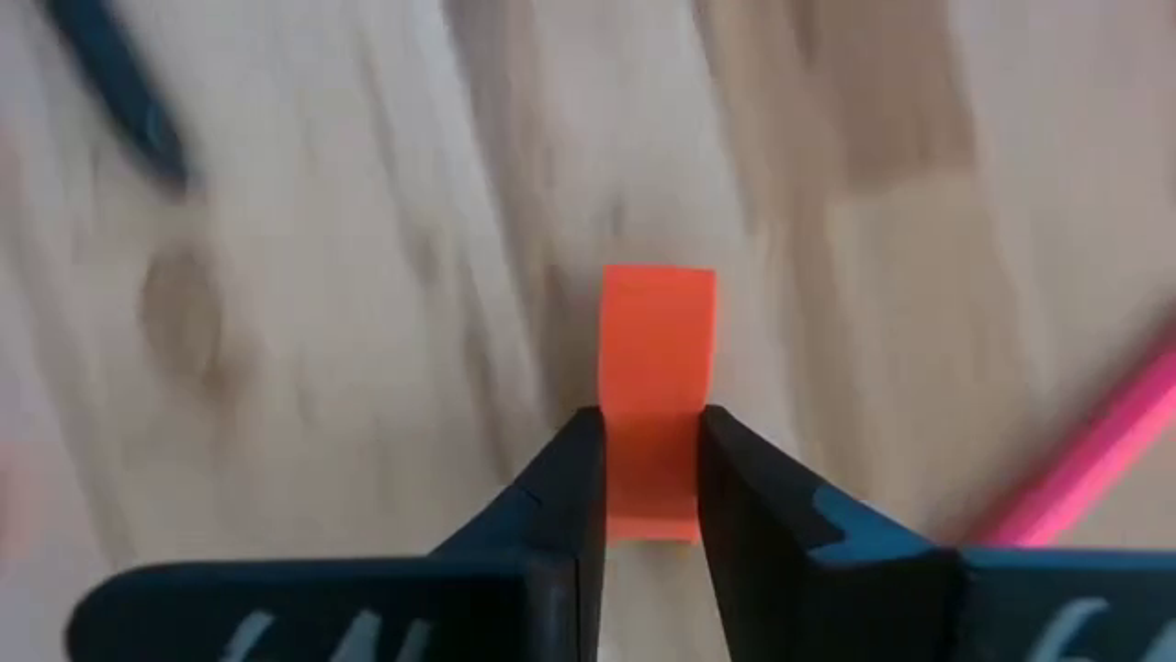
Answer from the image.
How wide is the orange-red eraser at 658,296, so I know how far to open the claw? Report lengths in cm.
1.7
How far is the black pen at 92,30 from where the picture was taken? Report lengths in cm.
10.8
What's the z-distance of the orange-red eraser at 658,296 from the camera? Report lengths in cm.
9.6
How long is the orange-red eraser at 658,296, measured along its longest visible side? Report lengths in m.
0.045
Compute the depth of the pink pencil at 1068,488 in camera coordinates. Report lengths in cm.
10.7
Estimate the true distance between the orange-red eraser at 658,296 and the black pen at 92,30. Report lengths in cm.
11.4
